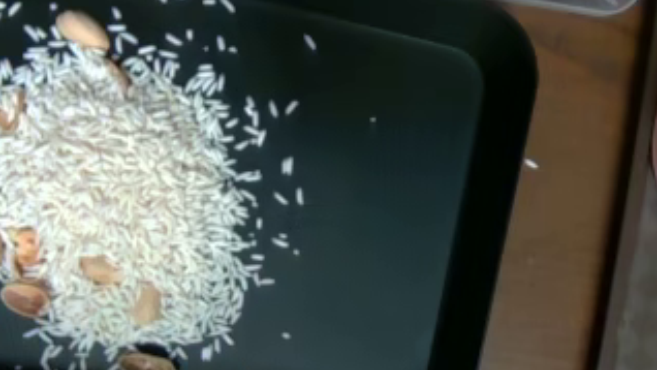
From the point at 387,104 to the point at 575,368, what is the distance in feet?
0.470

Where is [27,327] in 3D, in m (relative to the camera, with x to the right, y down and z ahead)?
(-0.113, 0.055, 0.275)

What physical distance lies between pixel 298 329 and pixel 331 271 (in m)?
0.027

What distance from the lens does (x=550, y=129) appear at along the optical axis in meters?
0.280

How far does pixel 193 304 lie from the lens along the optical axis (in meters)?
0.276

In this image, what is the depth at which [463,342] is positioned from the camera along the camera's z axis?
270mm

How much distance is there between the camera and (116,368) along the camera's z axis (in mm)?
276

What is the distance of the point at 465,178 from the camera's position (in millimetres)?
278

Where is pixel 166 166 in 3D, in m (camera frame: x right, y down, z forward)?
(-0.061, -0.007, 0.273)

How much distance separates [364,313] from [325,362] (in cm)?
2.6

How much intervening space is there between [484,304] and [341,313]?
0.193ft

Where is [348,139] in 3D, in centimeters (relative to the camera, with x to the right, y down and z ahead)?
(0.9, -1.8, 27.6)

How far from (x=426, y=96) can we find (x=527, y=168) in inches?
2.12

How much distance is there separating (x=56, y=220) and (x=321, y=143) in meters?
0.104

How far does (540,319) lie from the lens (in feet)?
0.925

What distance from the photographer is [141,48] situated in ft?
0.894

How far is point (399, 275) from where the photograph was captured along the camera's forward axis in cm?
27.9

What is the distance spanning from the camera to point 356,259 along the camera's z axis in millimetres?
278
